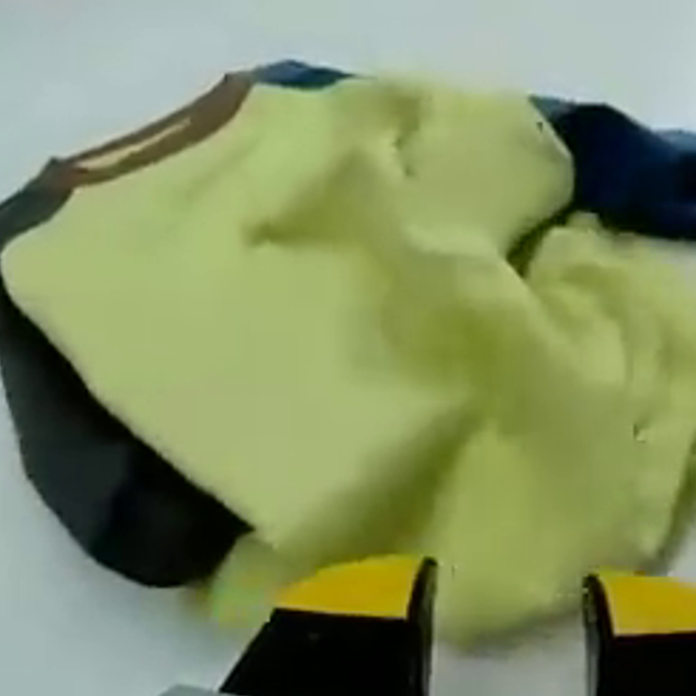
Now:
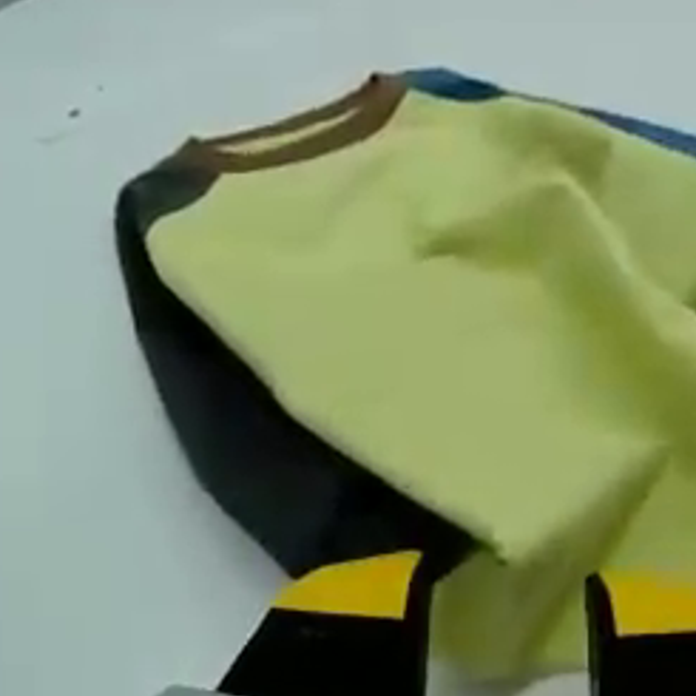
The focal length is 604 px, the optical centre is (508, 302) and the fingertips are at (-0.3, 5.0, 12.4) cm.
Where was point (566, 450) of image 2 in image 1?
[356, 424]
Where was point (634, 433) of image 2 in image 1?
[434, 400]
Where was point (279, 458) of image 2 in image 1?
[96, 459]
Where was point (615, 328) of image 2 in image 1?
[421, 296]
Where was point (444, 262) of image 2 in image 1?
[266, 251]
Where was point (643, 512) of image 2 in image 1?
[448, 483]
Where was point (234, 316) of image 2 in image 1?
[71, 328]
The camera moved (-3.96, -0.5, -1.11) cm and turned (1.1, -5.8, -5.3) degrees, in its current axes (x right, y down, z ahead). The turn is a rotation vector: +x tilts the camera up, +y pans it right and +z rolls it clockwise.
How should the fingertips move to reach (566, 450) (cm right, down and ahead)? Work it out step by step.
Same point in image 1: (356, 424)
Lens distortion: small
Corrected for the turn = (356, 424) rotated by (-1.1, 5.8, 5.3) degrees = (408, 422)
Parallax in x = 408 - 566 = -158 px
Pixels from centre = 408 - 508 = -100 px
Depth = (focal length × move right - pixels from centre × move ahead) / parallax = (604 × (-3.96) - (-100) × (-1.11)) / (-158) = (-2391.84 - 111) / (-158) = -2502.84 / (-158) = 15.8 cm
Right of the camera ≈ 1.6 cm
Down from the camera ≈ 4.0 cm
From the fingertips = (right, down, depth) - fingertips = (1.6, 4.0, 15.8) - (-0.3, 5.0, 12.4) = (1.9, -1.0, 3.4) cm
Between the fingers? no
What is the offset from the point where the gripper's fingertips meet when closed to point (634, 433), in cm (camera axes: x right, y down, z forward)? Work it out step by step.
Same point in image 1: (434, 400)
Lens distortion: small
Corrected for the turn = (434, 400) rotated by (-1.1, 5.8, 5.3) degrees = (486, 407)
Parallax in x = 486 - 634 = -148 px
Pixels from centre = 486 - 508 = -22 px
Depth = (focal length × move right - pixels from centre × move ahead) / parallax = (604 × (-3.96) - (-22) × (-1.11)) / (-148) = (-2391.84 - 24.42) / (-148) = -2416.26 / (-148) = 16.3 cm
Right of the camera = (x - centre x) × depth / focal length = (634 - 508) × 16.3 / 604 = 3.4 cm
Down from the camera = (y - centre y) × depth / focal length = (433 - 302) × 16.3 / 604 = 3.5 cm
From the fingertips = (right, down, depth) - fingertips = (3.4, 3.5, 16.3) - (-0.3, 5.0, 12.4) = (3.7, -1.5, 3.9) cm
Between the fingers? no
